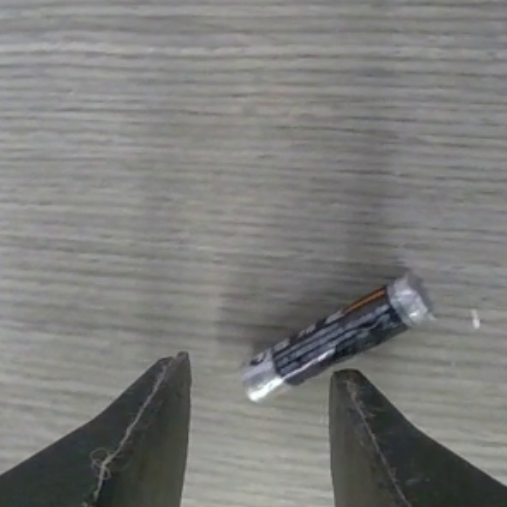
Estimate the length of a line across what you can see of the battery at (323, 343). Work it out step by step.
Physical size ≈ 4.3 cm
Endpoints: (244, 384), (426, 292)
Size in pixels = sqrt((426 - 244)^2 + (384 - 292)^2) = 204 px
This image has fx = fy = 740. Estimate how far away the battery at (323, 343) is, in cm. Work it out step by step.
Depth = focal length * physical size / size in pixels = 740 * 4.3 / 204 = 15.6 cm
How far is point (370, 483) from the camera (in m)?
0.090
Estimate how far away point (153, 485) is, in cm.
10.2
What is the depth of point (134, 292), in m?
0.164
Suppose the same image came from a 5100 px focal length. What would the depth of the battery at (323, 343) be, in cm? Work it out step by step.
Depth = focal length * physical size / size in pixels = 5100 * 4.3 / 204 = 107.5 cm
